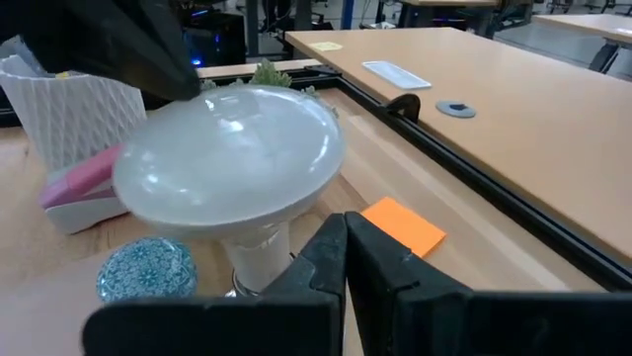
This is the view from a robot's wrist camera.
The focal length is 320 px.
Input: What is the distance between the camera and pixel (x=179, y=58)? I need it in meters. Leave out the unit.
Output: 0.137
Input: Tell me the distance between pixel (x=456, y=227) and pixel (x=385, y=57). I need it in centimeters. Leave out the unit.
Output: 63.4
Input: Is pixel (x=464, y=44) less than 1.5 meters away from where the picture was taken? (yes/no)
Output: yes
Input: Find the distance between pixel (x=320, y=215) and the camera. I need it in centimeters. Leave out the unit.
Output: 34.4
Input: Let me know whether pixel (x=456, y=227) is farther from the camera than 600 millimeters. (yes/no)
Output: no
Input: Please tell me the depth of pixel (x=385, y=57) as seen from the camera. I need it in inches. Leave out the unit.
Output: 33.8
